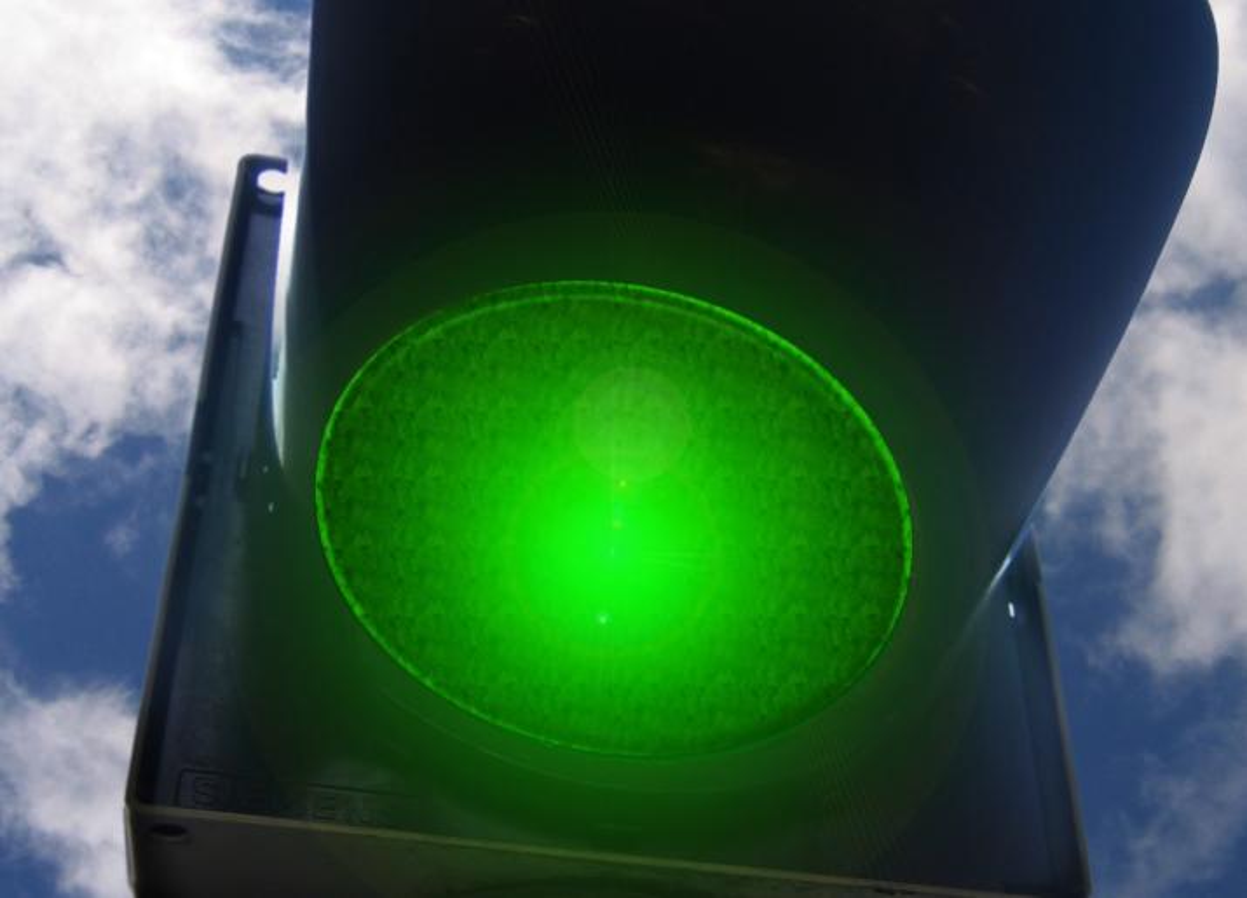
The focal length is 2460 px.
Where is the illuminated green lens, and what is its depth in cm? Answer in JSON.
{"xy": [614, 517], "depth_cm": 81.0}
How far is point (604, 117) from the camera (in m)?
0.74
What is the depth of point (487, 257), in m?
0.76
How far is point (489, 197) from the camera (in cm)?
75.2
